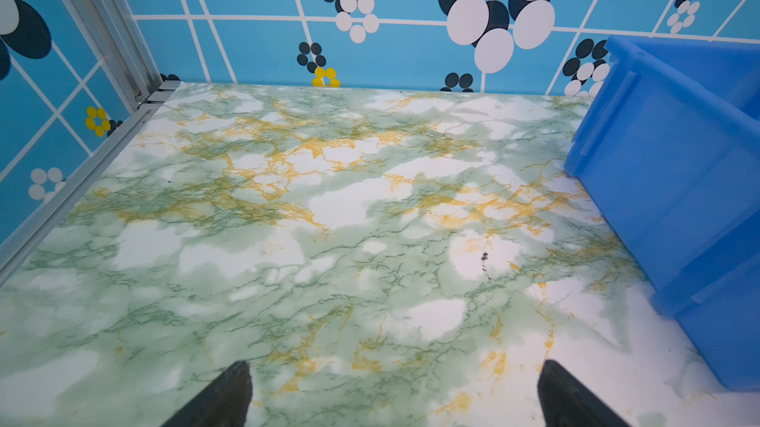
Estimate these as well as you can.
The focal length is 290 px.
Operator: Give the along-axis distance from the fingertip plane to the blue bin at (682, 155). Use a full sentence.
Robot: Ignoring sideways offset, the blue bin at (682, 155) is ahead of the fingertips along the gripper's pointing direction by 12.5 cm.
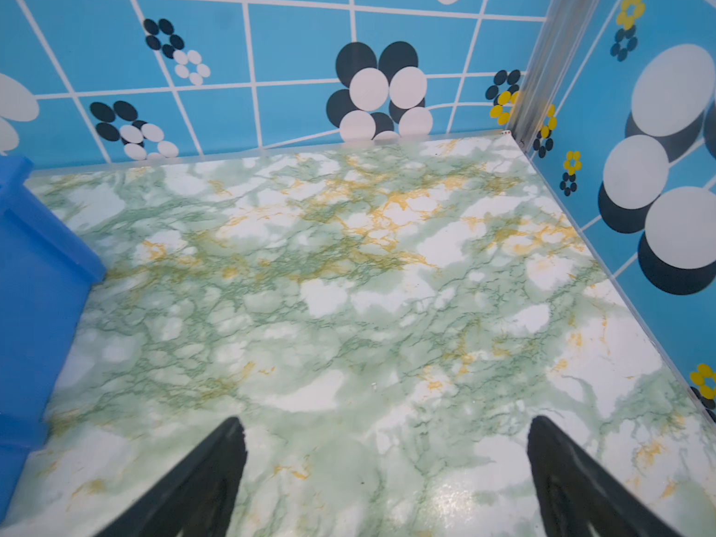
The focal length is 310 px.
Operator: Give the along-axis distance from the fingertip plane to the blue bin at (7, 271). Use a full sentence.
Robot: Ignoring sideways offset, the blue bin at (7, 271) is ahead of the fingertips along the gripper's pointing direction by 12.4 cm.
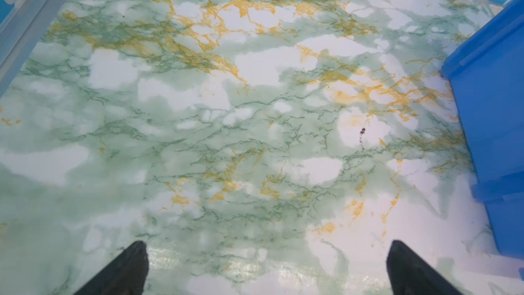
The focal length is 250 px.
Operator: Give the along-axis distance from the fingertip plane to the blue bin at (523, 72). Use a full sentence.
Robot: Ignoring sideways offset, the blue bin at (523, 72) is ahead of the fingertips along the gripper's pointing direction by 14.9 cm.
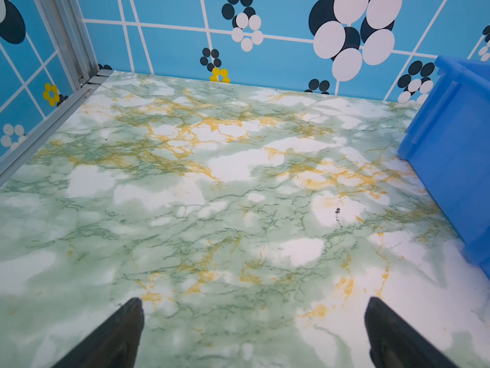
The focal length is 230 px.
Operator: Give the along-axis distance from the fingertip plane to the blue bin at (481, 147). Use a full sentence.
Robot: Ignoring sideways offset, the blue bin at (481, 147) is ahead of the fingertips along the gripper's pointing direction by 13.8 cm.
